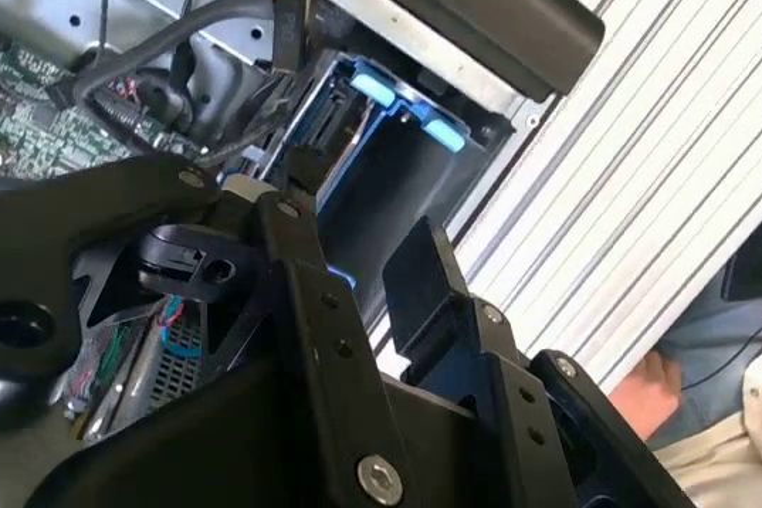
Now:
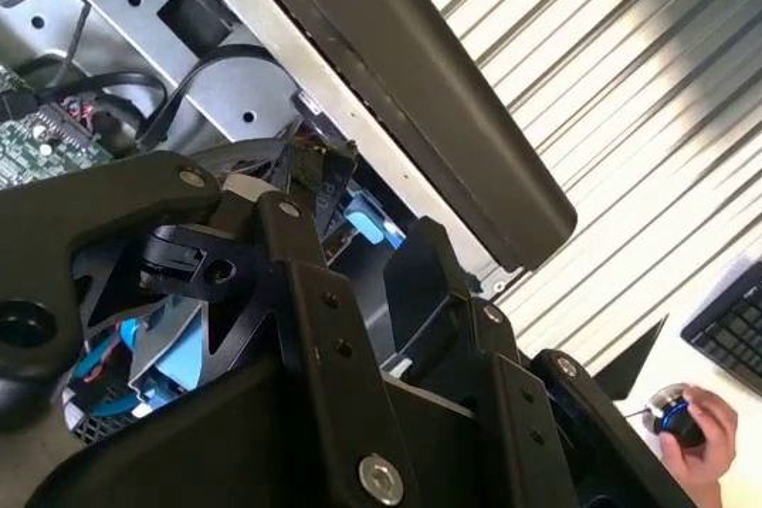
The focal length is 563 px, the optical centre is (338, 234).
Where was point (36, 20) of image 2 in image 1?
[73, 19]
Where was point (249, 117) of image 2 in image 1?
[256, 33]
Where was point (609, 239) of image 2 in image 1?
[707, 98]
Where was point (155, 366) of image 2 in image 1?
hidden
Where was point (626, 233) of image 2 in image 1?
[727, 87]
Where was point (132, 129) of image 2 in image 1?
[178, 98]
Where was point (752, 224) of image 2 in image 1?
out of view
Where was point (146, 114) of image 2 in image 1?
hidden
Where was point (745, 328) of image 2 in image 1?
out of view
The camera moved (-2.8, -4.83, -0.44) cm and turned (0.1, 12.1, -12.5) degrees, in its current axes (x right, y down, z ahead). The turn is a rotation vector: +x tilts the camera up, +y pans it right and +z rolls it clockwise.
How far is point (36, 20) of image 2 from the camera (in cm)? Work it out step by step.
Same point in image 1: (73, 19)
Lens distortion: small
With the camera's turn undone = (73, 19) rotated by (-0.1, -12.1, 12.5) degrees = (-26, -79)
Shift in y = -79 - 20 = -99 px
Pixels from centre = -79 - 234 = -313 px
Depth = (focal length * move down - pixels from centre * move ahead) / shift = (563 * (-4.83) - (-313) * (-0.44)) / (-99) = (-2719.29 - 137.72) / (-99) = -2857.01 / (-99) = 28.9 cm
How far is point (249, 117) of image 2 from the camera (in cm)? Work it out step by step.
Same point in image 1: (256, 33)
Lens distortion: small
With the camera's turn undone = (256, 33) rotated by (-0.1, -12.1, 12.5) degrees = (179, -2)
Shift in y = -2 - 117 = -119 px
Pixels from centre = -2 - 234 = -236 px
Depth = (focal length * move down - pixels from centre * move ahead) / shift = (563 * (-4.83) - (-236) * (-0.44)) / (-119) = (-2719.29 - 103.84) / (-119) = -2823.13 / (-119) = 23.7 cm
